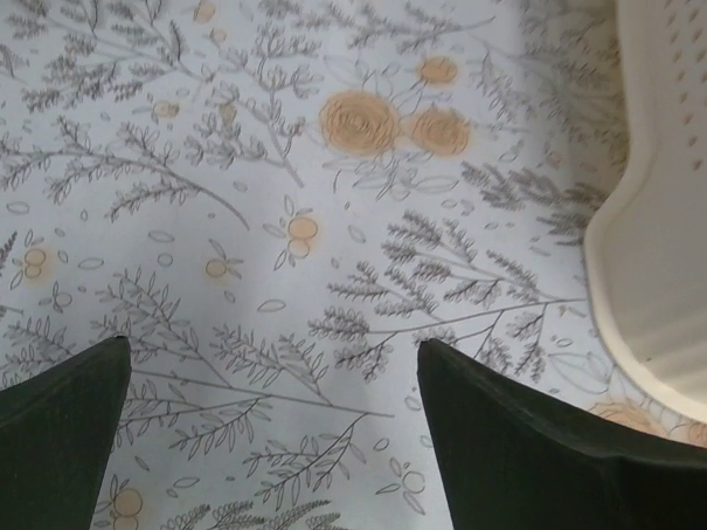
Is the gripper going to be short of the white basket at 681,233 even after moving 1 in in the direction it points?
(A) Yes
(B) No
(A)

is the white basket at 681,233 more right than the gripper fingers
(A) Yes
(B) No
(A)

